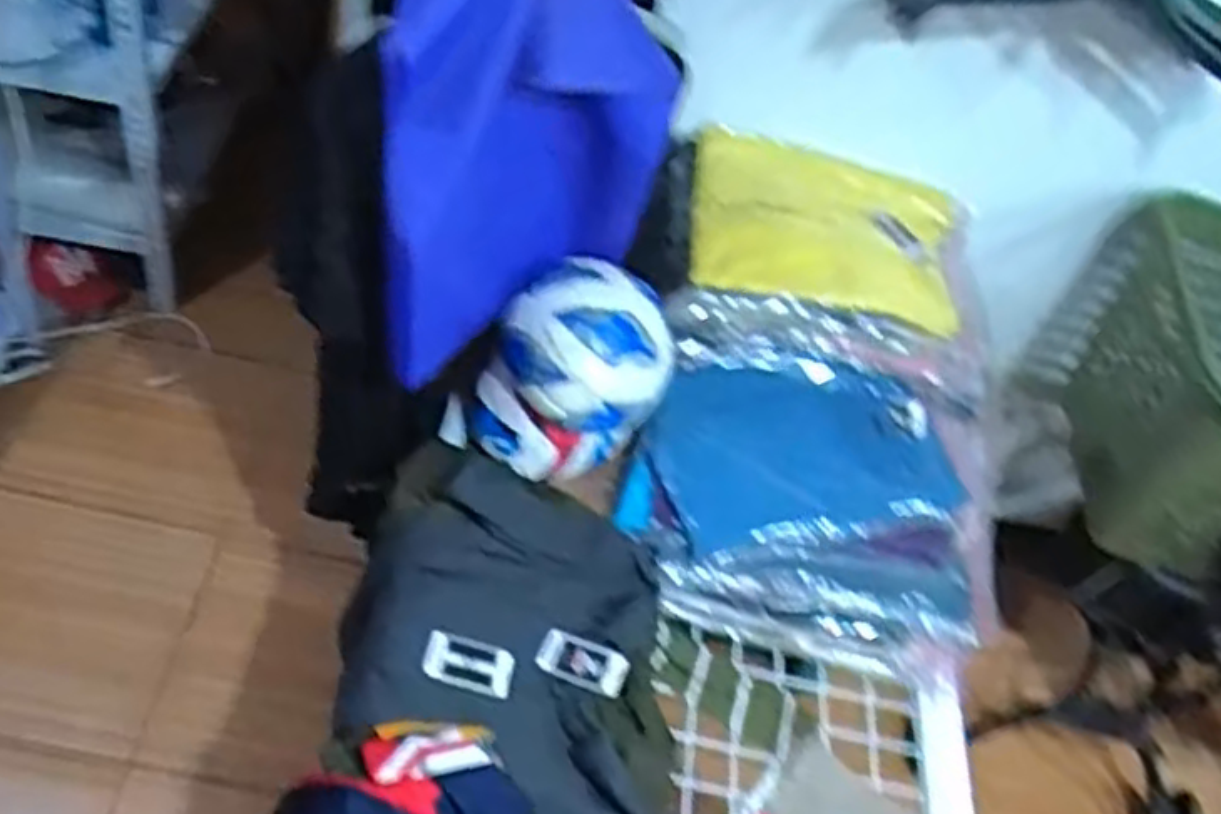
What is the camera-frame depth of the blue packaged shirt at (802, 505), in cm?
122.2
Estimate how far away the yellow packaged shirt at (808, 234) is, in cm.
133.3
